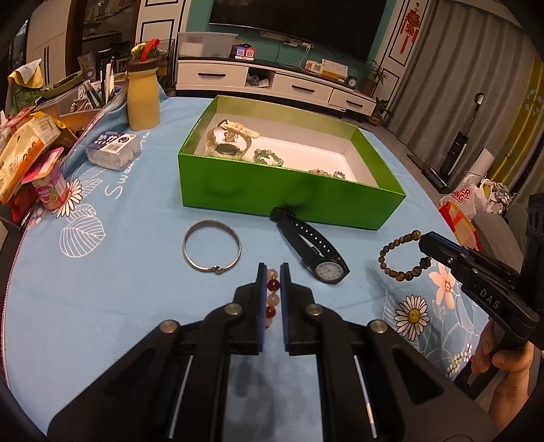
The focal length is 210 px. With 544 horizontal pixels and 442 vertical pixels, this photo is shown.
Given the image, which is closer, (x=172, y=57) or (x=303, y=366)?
(x=303, y=366)

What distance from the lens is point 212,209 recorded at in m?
0.242

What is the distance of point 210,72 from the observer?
138.4 centimetres

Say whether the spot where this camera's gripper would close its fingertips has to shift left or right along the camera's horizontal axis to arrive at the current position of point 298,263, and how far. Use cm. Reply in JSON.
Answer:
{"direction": "right", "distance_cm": 2.9}

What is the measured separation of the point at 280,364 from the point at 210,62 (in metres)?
1.870

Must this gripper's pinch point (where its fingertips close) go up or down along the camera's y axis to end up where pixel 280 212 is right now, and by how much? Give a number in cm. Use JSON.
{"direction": "up", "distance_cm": 3.8}

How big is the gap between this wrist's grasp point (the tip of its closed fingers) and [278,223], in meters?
0.116

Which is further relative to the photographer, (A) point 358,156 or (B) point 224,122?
(A) point 358,156

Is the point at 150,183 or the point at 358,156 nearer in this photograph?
the point at 150,183

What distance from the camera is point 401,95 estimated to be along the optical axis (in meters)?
2.038

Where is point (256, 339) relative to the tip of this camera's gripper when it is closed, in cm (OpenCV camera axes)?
(-0.6, 1.1, -6.3)

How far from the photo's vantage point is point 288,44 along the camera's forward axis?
1536 millimetres

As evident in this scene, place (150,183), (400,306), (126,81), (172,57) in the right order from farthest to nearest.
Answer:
1. (172,57)
2. (126,81)
3. (150,183)
4. (400,306)

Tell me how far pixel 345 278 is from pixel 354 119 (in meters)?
2.424

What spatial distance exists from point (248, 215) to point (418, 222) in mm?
326

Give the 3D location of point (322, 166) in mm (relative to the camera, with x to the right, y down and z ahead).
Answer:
(90, -87, 359)

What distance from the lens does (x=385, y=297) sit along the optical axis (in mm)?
213

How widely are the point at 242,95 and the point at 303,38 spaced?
871 millimetres

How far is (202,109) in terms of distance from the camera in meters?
0.425

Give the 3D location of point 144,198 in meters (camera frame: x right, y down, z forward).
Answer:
(-0.160, -0.021, 0.227)

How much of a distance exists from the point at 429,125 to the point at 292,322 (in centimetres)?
270.5

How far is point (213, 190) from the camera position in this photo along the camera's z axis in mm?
219

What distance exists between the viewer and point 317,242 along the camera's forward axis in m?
0.225

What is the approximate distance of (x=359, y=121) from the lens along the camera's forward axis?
2156mm

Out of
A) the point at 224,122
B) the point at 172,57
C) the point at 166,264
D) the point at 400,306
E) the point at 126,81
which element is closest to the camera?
the point at 166,264

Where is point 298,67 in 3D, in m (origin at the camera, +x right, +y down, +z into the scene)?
(0.258, -1.475, 1.694)

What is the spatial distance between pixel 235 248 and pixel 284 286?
0.417 feet
